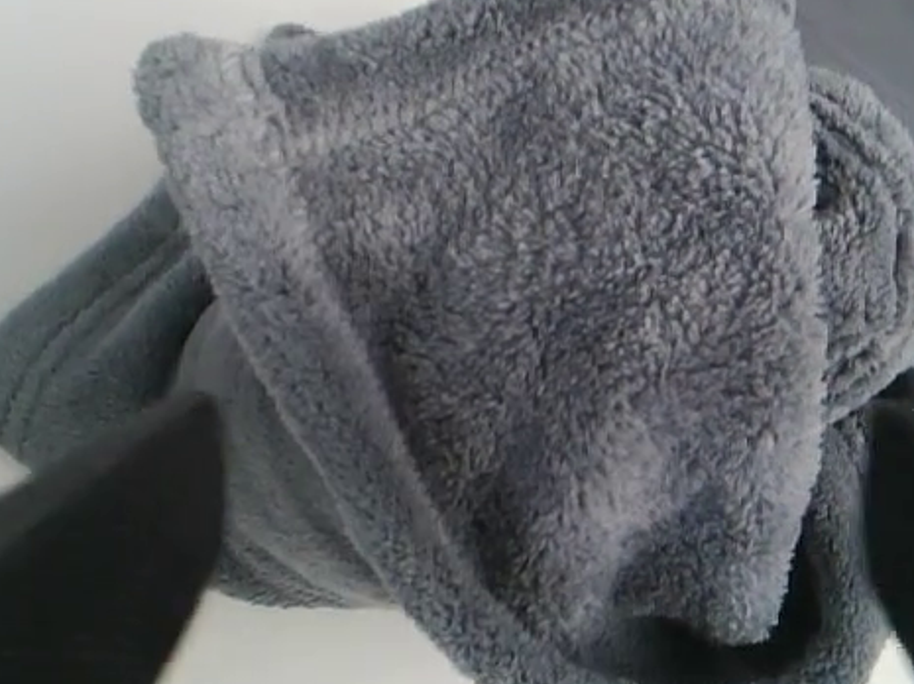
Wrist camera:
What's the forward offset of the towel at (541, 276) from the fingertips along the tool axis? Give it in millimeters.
58 millimeters
